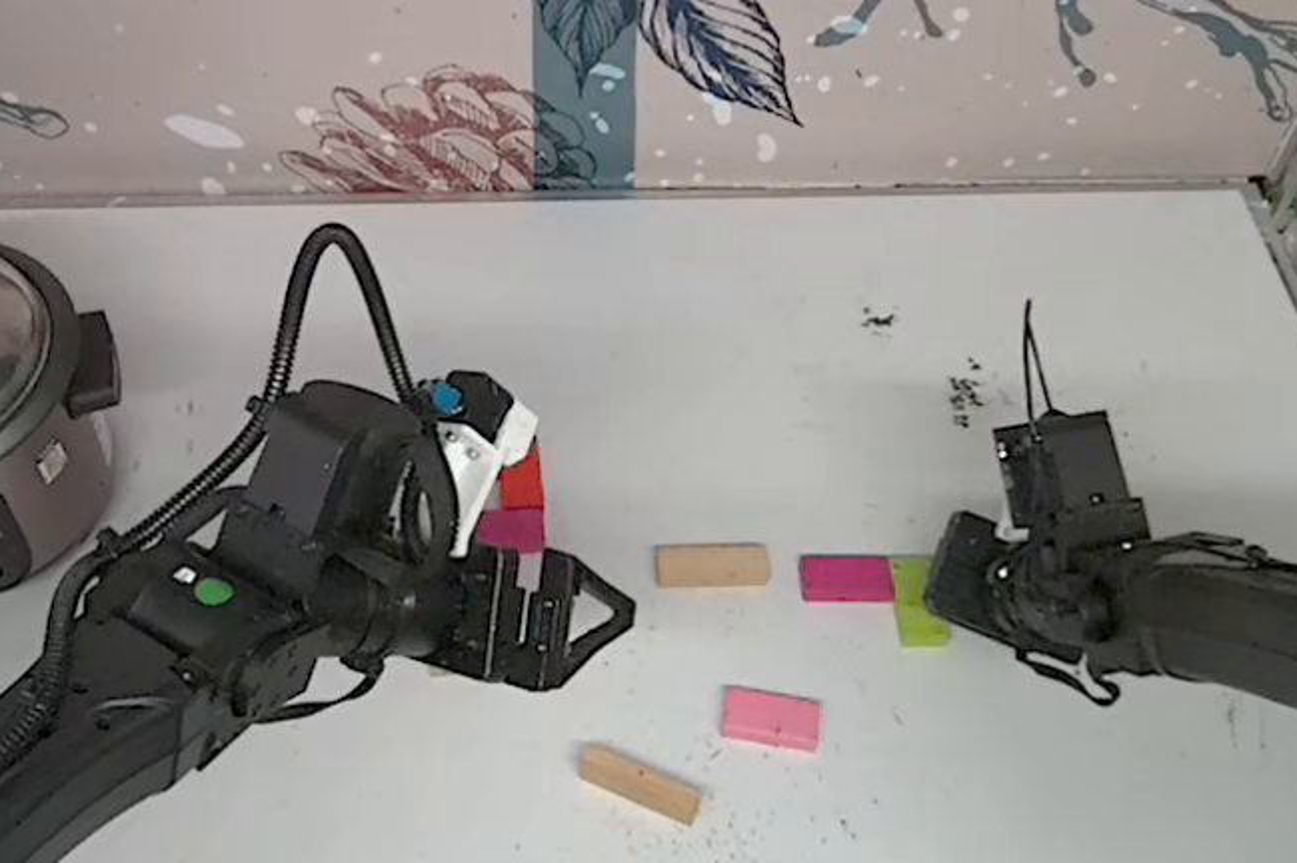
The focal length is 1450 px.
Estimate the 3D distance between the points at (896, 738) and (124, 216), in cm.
76.1
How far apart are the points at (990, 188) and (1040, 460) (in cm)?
53.9
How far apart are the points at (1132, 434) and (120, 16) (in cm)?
83.4
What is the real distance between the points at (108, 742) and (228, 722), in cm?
6.4
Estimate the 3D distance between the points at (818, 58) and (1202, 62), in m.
0.312
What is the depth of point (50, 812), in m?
0.625
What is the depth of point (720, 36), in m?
1.176
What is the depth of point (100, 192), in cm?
126.9
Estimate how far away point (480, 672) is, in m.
0.696
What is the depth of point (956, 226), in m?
1.273
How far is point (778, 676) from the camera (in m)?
0.973
